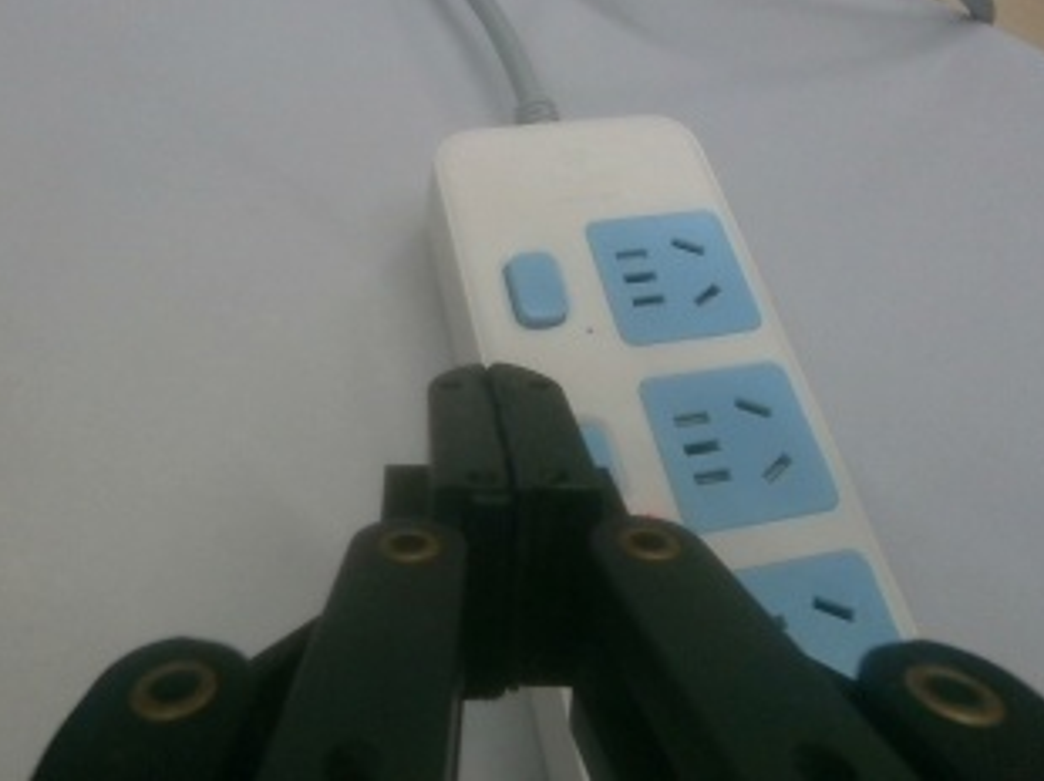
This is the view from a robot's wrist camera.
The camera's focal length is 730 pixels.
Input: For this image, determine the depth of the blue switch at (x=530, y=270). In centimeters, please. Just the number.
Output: 16.6
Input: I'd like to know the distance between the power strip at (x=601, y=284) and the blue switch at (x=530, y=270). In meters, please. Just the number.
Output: 0.017
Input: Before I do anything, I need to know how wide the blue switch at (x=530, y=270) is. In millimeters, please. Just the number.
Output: 12
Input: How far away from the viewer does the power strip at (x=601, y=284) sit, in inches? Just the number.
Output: 6.6
